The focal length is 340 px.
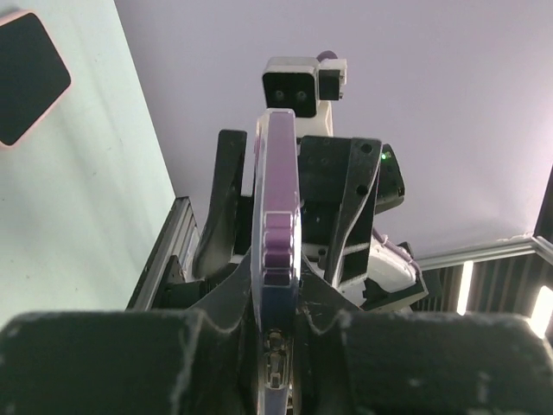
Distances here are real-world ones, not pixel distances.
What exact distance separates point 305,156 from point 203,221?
2.002 feet

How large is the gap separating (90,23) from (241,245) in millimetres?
401

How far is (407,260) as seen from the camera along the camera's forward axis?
1.784 ft

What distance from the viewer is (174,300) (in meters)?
0.529

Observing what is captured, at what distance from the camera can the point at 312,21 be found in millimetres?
657

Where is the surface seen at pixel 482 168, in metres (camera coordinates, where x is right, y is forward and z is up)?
(0.512, 0.844, 0.106)

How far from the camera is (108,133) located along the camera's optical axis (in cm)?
45.3

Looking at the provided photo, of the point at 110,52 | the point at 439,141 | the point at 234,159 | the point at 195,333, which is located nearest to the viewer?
the point at 195,333

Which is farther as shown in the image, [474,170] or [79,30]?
[474,170]

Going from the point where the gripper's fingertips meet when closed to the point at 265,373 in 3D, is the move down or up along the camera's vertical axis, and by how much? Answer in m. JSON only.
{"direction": "down", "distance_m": 0.033}

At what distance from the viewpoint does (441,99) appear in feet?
2.473

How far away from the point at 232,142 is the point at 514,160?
855 millimetres

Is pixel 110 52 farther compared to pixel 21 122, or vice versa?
pixel 110 52

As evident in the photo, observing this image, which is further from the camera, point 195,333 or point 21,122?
point 21,122

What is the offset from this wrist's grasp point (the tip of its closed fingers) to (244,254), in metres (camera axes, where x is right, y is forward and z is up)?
(-0.026, 0.120, -0.018)

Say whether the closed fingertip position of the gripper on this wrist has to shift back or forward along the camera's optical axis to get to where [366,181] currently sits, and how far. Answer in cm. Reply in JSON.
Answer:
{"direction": "forward", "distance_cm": 9.0}

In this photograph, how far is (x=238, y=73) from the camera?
689 millimetres

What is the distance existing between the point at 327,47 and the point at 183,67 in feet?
0.965

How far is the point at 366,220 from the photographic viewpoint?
0.253m

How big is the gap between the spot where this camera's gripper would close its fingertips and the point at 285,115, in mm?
59

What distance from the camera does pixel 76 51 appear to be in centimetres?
40.4

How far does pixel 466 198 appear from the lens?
882 mm

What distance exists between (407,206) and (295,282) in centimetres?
85.0

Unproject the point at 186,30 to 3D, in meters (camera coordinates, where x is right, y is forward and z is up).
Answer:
(-0.179, 0.643, 0.344)

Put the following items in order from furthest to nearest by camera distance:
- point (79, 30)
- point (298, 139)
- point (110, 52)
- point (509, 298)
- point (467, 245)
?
point (509, 298) > point (467, 245) > point (110, 52) > point (79, 30) > point (298, 139)

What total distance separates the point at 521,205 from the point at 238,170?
950 millimetres

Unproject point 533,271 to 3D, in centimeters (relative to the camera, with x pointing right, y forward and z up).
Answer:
(189.9, 249.8, -46.1)
